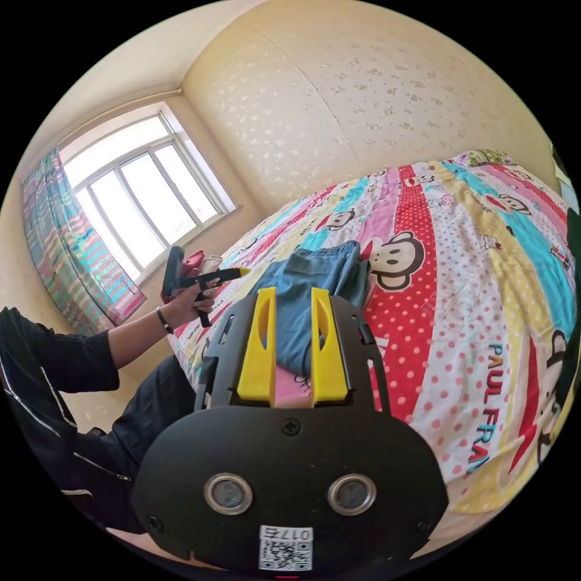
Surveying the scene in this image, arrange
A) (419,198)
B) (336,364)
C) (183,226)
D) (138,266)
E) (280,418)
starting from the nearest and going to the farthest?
(280,418) < (336,364) < (419,198) < (138,266) < (183,226)

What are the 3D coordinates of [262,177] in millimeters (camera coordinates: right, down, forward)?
(-296, -1239, 1500)

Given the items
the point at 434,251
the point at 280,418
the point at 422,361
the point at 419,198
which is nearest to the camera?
the point at 280,418

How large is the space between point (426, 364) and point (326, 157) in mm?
1524

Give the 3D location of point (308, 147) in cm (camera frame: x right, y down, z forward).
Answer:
(14.8, -122.1, 107.4)

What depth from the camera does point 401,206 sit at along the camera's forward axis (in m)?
0.42

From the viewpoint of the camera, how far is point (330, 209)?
718mm

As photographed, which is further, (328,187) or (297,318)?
(328,187)

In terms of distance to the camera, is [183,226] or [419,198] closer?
[419,198]

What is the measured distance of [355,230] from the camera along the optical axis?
458 millimetres

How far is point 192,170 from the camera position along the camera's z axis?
139.4 cm

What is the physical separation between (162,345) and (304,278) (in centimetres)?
141.4

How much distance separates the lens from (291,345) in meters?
0.22

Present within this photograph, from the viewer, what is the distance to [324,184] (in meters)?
1.27

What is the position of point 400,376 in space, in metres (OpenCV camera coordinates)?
(0.109, 0.078, 0.138)

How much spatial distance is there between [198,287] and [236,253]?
716 millimetres

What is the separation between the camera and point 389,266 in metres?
0.28

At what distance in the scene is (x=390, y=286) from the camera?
24.1 cm

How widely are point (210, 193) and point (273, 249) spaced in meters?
1.55

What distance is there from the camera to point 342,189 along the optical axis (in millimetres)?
955

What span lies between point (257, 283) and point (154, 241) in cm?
150.5

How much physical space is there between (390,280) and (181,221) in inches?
73.01

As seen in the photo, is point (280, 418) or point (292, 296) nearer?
point (280, 418)
